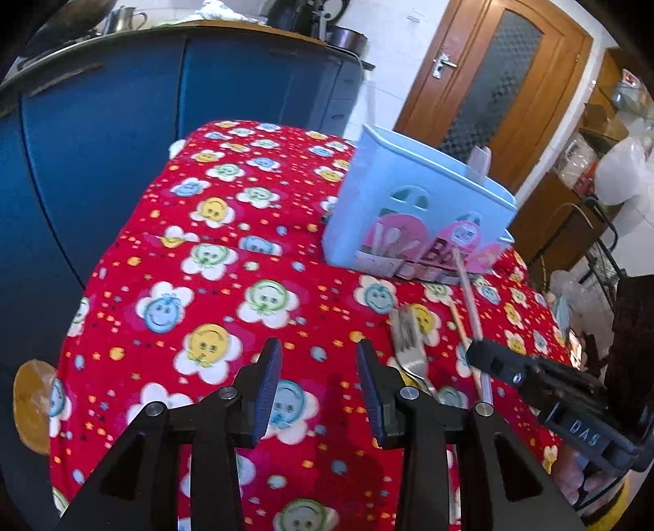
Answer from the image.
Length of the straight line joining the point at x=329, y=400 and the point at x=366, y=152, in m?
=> About 0.167 metres
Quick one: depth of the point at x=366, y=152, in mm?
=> About 161 millimetres
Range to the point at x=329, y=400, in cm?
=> About 14.0 centimetres
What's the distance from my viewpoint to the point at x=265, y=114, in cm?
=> About 73.4 centimetres
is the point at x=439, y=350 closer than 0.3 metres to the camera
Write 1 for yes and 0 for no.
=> 1
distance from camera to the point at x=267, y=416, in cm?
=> About 8.3 centimetres
